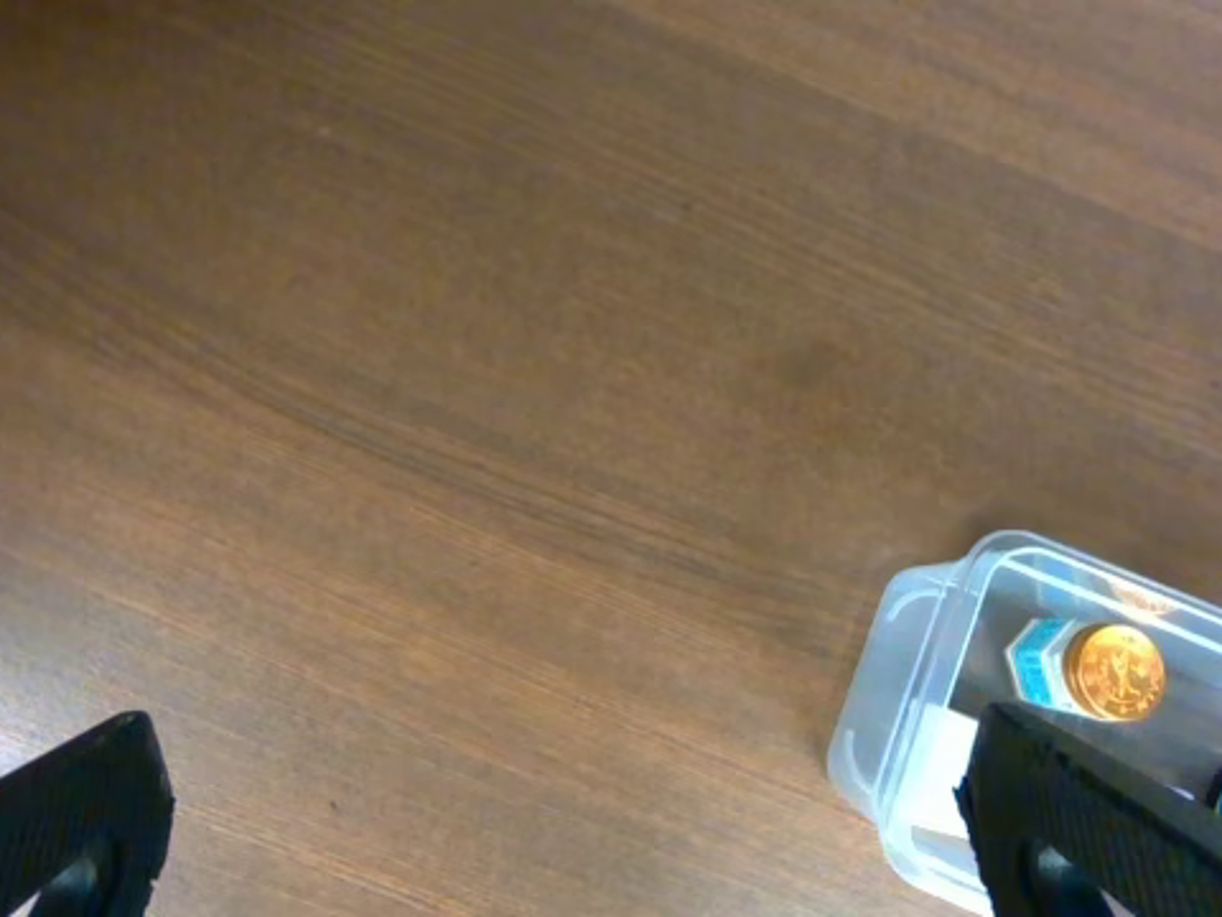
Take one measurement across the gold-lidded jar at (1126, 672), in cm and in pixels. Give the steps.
Real size ~ 4.1 cm
Opposite edges: (1065, 672), (1164, 672)
Size in the image = 1164 - 1065 = 99 px
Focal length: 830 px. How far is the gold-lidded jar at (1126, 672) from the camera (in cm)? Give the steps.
Distance from the camera = focal length * real size / size in the image = 830 * 4.1 / 99 = 34.4 cm
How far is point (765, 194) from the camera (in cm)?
42.5
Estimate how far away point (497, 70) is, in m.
0.429
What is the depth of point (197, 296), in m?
0.404
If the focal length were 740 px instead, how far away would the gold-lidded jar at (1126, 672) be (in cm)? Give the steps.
Distance from the camera = focal length * real size / size in the image = 740 * 4.1 / 99 = 30.6 cm
